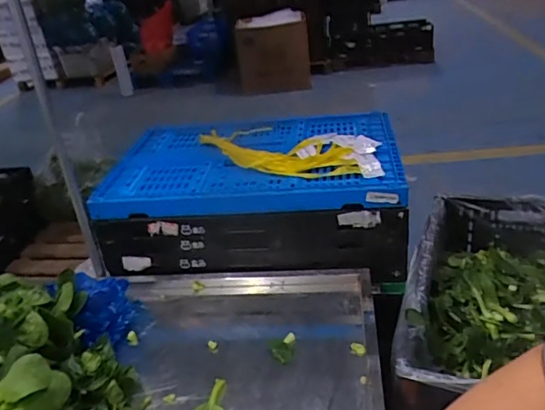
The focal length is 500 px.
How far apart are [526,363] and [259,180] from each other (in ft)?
2.058

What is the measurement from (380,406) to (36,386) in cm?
44.1

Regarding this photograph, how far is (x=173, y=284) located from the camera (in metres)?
0.948

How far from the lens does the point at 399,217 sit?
0.860 meters

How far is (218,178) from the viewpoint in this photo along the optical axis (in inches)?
38.48

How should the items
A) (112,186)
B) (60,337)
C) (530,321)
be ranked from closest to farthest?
(60,337) → (530,321) → (112,186)

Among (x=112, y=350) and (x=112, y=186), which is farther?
(x=112, y=186)

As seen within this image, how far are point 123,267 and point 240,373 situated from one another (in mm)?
347

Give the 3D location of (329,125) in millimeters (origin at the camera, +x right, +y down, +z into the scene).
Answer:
(125, -173, 1099)

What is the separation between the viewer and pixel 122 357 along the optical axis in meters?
0.818

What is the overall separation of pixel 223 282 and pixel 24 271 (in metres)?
1.547

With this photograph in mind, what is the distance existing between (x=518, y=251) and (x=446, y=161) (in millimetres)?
1540

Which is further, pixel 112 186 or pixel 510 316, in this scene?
pixel 112 186

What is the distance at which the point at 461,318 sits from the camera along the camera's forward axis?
35.97 inches

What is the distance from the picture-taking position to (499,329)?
861mm

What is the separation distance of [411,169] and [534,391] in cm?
231.5

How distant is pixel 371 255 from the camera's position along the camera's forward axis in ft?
2.998

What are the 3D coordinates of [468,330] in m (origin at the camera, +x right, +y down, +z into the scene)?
(0.336, 0.215, 0.868)

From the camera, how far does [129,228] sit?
92.7 centimetres

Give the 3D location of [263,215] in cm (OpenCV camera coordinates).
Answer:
(-1.6, 1.8, 89.0)

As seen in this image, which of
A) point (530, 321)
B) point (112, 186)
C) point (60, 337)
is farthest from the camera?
point (112, 186)

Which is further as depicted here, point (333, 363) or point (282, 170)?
point (282, 170)

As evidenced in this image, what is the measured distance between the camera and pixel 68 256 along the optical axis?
7.390 feet
